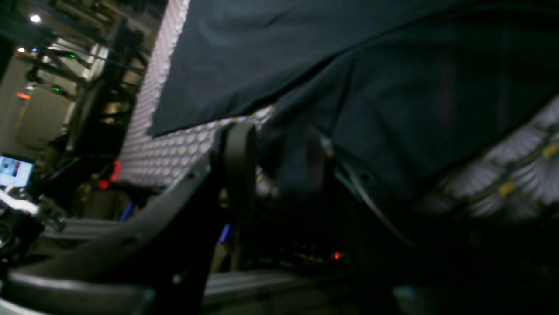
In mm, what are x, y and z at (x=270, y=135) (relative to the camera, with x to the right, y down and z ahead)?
(-10, -23, 243)

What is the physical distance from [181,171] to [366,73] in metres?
0.312

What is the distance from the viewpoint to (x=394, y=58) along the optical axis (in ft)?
0.613

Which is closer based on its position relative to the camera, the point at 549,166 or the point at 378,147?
the point at 549,166

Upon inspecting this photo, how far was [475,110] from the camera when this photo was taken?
14.4 centimetres

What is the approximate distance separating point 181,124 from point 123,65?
60.4cm

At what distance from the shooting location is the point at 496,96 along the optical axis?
13.9 cm

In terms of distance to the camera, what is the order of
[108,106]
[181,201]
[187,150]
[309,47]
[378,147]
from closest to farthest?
[181,201]
[378,147]
[309,47]
[187,150]
[108,106]

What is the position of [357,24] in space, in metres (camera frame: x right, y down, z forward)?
(0.071, -0.122, 0.219)

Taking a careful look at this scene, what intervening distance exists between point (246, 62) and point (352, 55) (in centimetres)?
16.4

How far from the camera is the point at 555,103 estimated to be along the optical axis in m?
0.123

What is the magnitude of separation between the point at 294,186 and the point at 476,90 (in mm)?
148

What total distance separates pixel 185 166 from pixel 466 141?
0.353m

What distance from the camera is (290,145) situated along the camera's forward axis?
0.234 metres

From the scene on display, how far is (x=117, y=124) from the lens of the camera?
807 millimetres

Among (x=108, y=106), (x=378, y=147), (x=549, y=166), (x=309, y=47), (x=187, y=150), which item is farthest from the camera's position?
(x=108, y=106)

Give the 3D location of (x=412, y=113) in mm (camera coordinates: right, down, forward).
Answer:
(93, -32, 169)

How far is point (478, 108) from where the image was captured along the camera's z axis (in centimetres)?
14.4

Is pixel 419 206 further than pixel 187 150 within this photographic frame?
No

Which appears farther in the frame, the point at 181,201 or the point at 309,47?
the point at 309,47

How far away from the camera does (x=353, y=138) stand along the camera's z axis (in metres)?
0.195

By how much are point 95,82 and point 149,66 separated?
253mm

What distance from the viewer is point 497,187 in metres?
0.129
